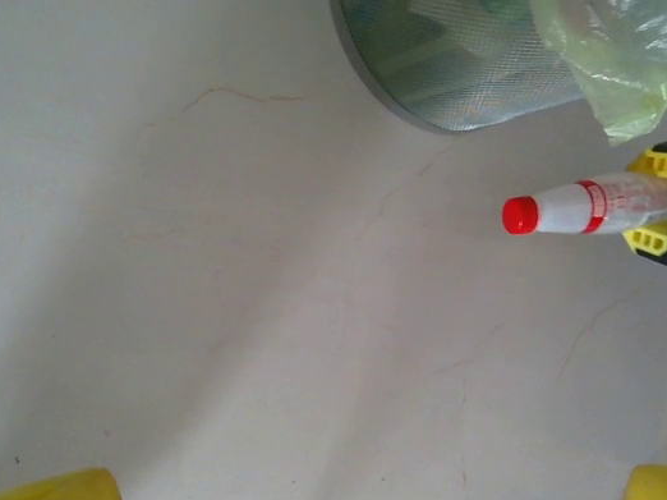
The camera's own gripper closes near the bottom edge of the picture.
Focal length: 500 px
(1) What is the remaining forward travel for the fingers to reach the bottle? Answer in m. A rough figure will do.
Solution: Approx. 0.33 m.
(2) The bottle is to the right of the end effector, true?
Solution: Yes.
